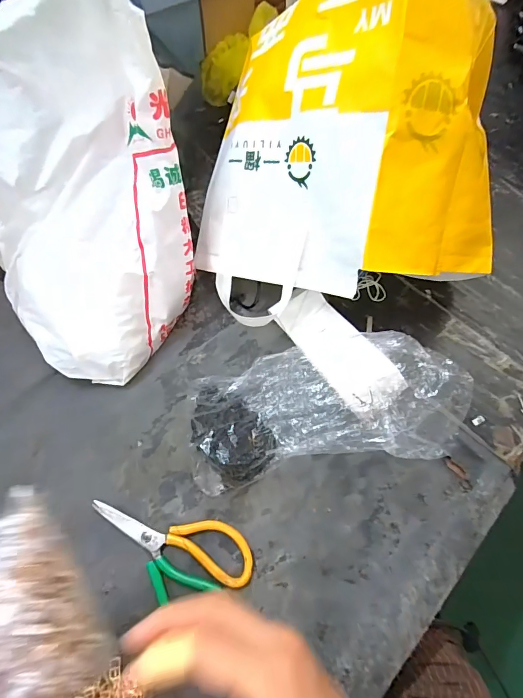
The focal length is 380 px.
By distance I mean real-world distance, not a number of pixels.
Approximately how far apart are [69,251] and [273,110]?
309 millimetres

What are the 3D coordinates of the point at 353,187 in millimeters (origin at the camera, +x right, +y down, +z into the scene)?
(105, -185, 440)

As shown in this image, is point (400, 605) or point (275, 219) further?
point (275, 219)

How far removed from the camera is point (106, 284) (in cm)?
48.3

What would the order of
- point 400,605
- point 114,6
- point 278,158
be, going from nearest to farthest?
point 114,6
point 400,605
point 278,158

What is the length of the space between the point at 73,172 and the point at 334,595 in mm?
565

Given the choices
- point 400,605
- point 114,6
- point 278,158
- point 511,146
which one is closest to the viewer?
point 114,6

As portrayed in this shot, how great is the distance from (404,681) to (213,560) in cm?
25.8

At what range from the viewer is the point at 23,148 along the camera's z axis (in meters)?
0.431

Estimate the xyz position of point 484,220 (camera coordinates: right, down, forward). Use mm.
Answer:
(280, -162, 484)

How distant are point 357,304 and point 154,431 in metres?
0.340

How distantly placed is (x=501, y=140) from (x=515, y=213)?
245 millimetres

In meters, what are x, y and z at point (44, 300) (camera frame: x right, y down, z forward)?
(-0.278, -0.062, 0.493)

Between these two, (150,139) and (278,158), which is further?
(278,158)

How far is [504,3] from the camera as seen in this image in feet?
3.721

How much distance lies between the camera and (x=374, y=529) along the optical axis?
44.5 cm

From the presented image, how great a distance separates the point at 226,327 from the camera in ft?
1.869

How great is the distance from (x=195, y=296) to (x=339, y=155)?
287mm

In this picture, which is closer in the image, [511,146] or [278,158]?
[278,158]

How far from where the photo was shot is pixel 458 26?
0.397 meters

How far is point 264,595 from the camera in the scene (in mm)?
415

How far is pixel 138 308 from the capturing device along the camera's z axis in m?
0.501

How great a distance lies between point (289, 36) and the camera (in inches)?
18.28
